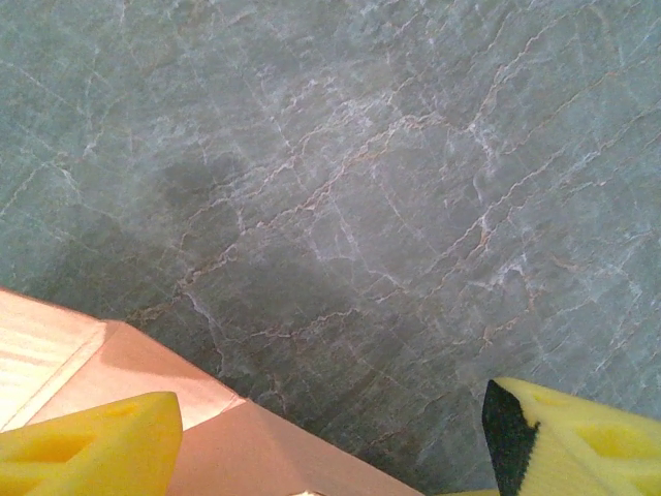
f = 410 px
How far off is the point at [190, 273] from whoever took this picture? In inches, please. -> Somewhere near 6.4 inches.
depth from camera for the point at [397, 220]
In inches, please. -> The point at [397, 220] sits about 7.2 inches away.
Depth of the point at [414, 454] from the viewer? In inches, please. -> The depth is 8.1 inches.
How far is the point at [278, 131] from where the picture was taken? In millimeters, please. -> The point at [278, 131] sits about 164 millimeters away.
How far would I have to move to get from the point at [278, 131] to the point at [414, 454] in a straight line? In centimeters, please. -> Around 17.1 centimeters, point to point.
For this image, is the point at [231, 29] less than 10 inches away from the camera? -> yes
